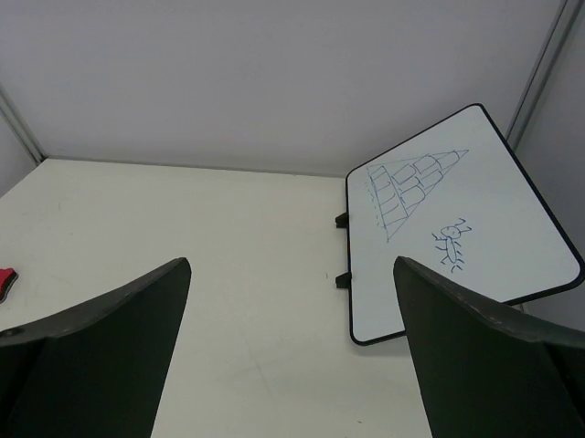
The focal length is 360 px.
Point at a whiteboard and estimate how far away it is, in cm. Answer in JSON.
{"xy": [448, 201], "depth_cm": 55.6}
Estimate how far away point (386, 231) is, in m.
0.61
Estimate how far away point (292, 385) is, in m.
0.50
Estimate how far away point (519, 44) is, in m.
0.61
